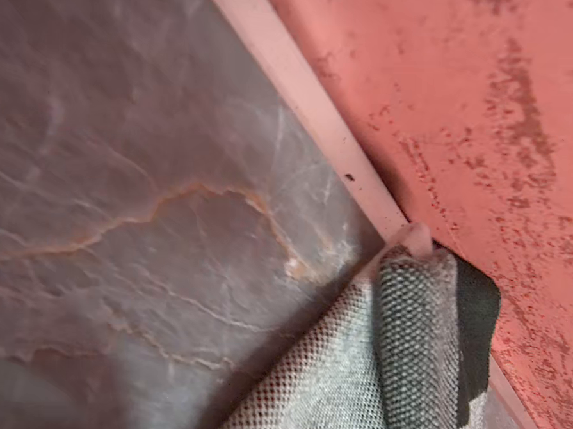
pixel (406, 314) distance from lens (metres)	0.149
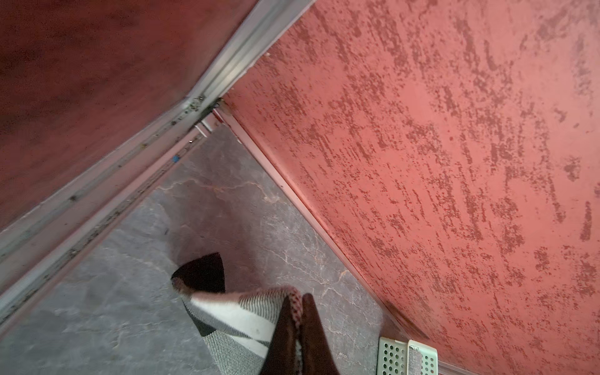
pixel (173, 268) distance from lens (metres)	0.273
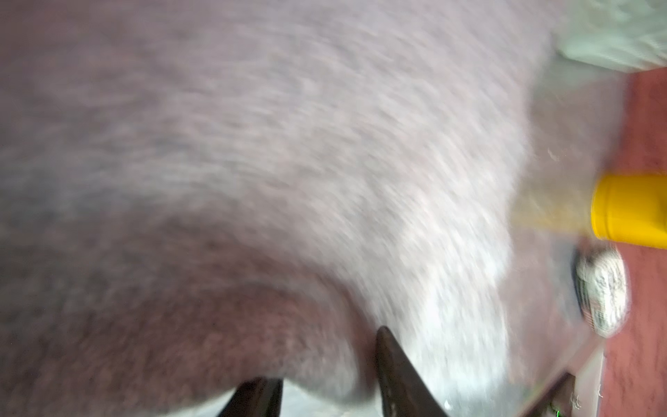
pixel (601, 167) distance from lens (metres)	0.346
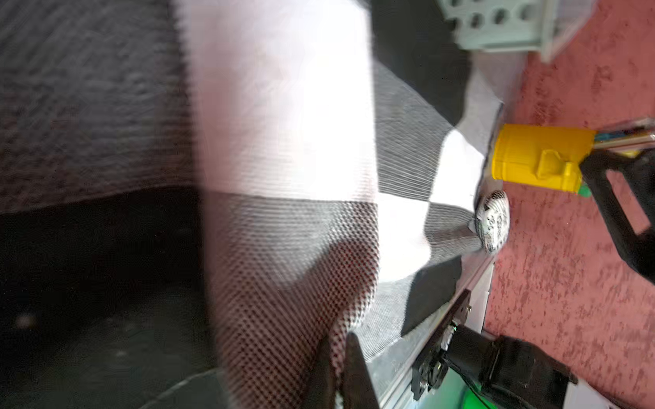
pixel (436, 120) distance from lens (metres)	0.226
